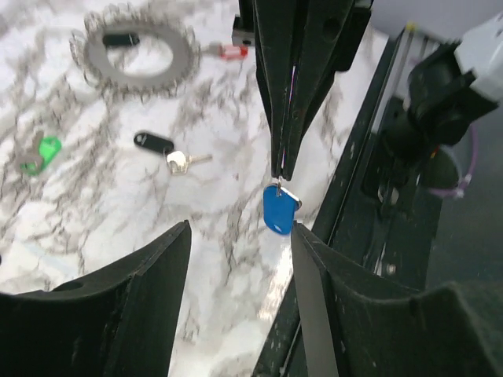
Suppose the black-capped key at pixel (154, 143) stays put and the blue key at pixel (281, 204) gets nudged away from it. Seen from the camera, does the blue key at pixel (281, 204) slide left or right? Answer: right
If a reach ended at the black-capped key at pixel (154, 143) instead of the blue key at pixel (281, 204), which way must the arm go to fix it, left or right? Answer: right
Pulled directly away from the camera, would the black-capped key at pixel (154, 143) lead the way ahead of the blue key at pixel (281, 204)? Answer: yes
